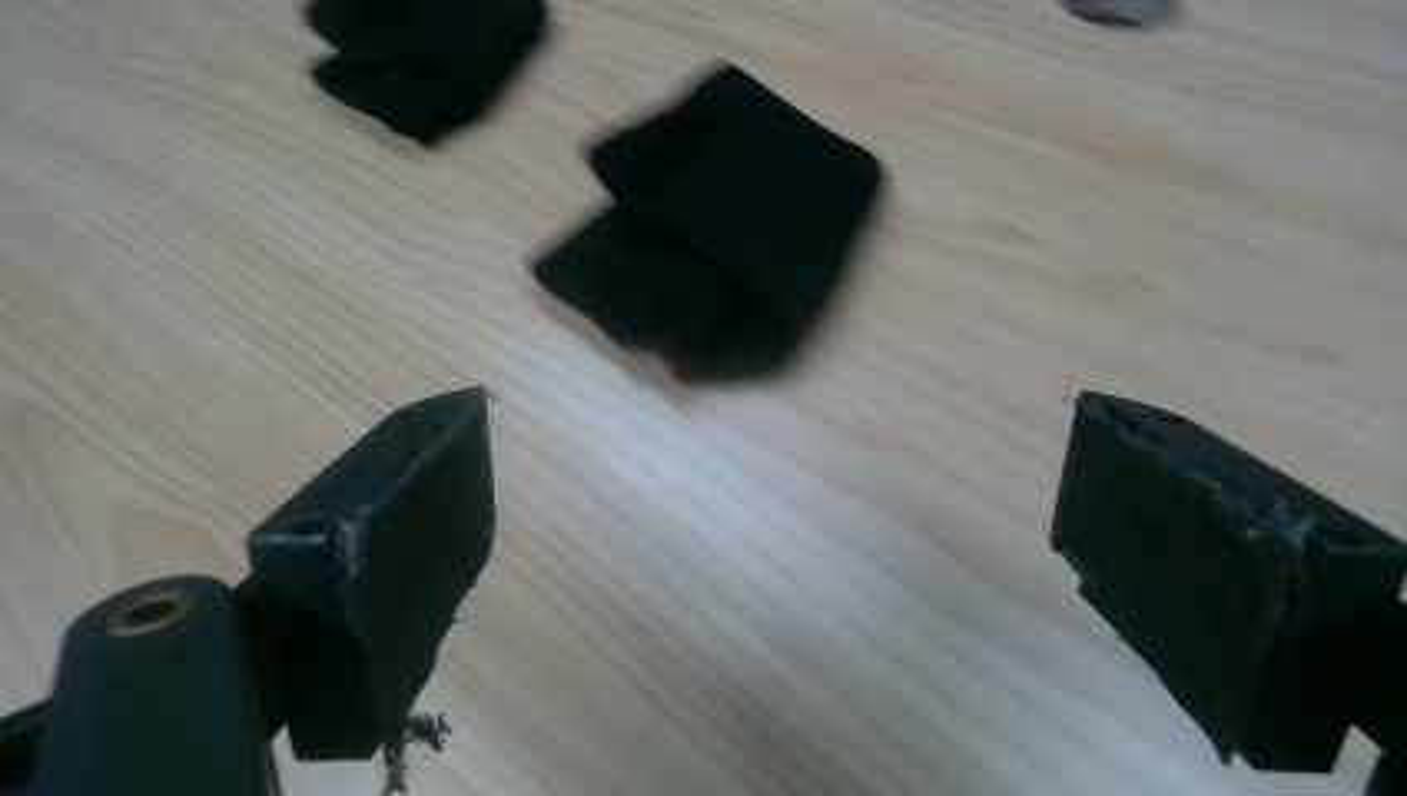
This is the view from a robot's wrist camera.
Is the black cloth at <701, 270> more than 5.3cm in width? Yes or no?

yes

